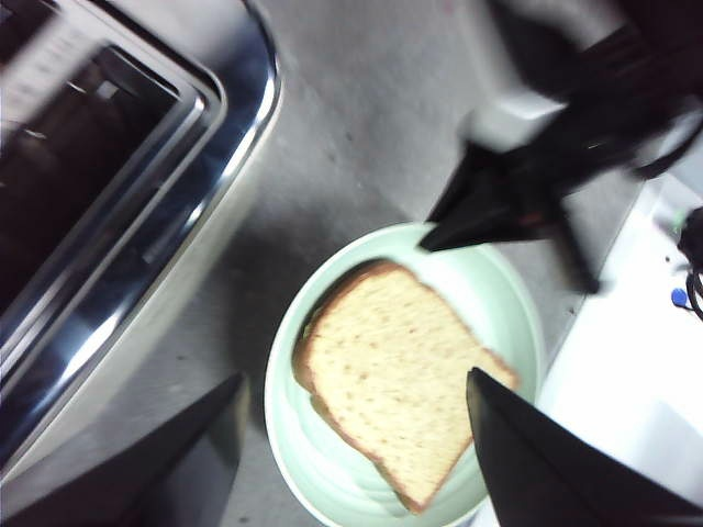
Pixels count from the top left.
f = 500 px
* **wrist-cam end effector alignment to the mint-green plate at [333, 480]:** left by 1.8 cm; down by 16.9 cm
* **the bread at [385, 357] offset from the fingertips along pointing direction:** 15.8 cm
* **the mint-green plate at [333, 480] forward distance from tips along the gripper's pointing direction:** 14.5 cm
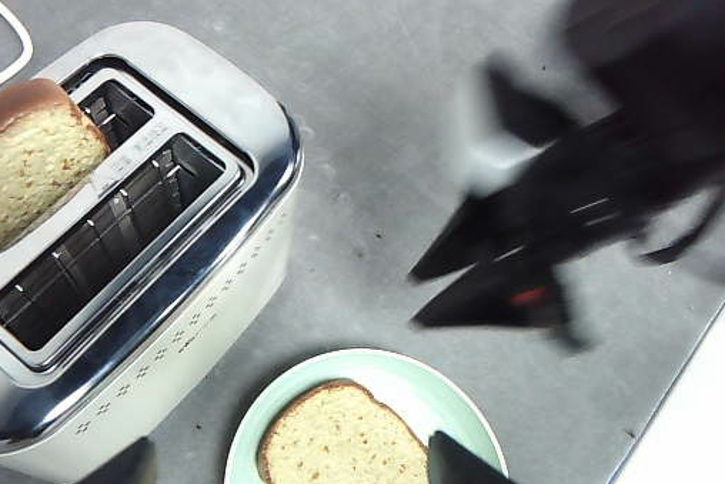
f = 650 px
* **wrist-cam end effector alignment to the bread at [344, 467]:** right by 3.3 cm; down by 18.9 cm
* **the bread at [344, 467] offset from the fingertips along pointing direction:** 26.2 cm
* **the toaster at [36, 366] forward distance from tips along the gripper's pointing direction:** 17.3 cm
